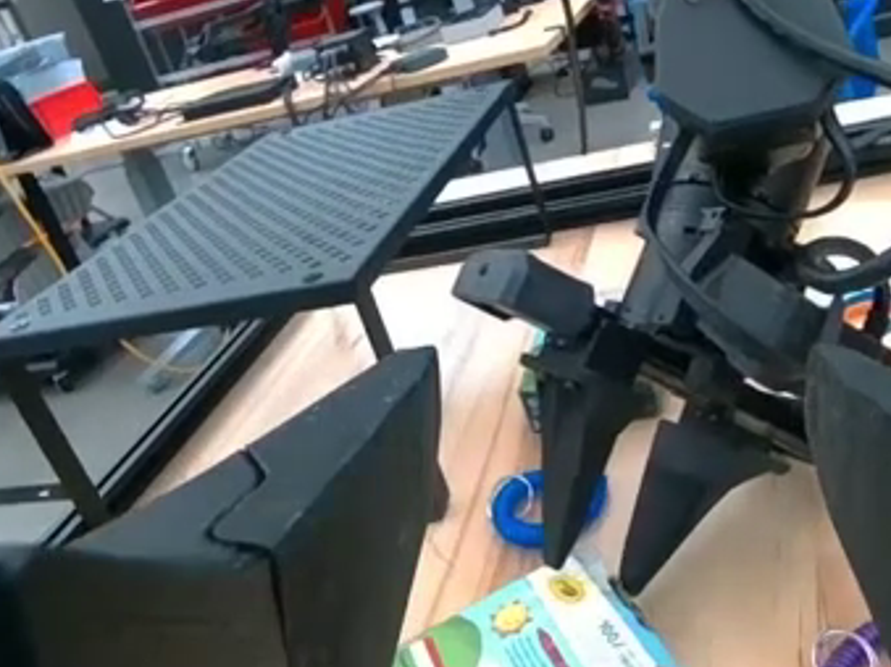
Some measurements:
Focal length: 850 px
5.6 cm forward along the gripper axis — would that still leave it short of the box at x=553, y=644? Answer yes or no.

yes

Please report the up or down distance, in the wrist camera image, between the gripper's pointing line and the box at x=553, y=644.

18.1 cm down in the wrist view.

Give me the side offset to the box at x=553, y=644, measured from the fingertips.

My estimate is 1.0 cm left.

